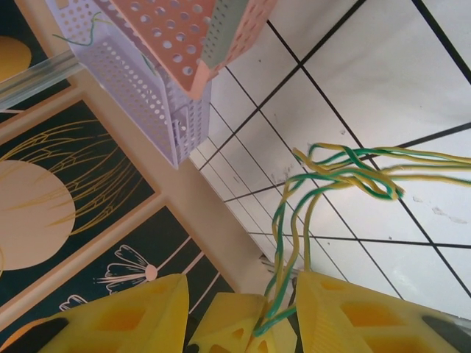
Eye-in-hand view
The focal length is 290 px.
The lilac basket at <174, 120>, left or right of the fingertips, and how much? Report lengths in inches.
My estimate is 3.1 in left.
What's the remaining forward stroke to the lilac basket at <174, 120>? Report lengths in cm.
The lilac basket at <174, 120> is 29.0 cm ahead.
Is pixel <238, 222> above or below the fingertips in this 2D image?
Pixel <238, 222> appears above the fingertips in the 2D image.
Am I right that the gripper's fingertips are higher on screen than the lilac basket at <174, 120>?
No.
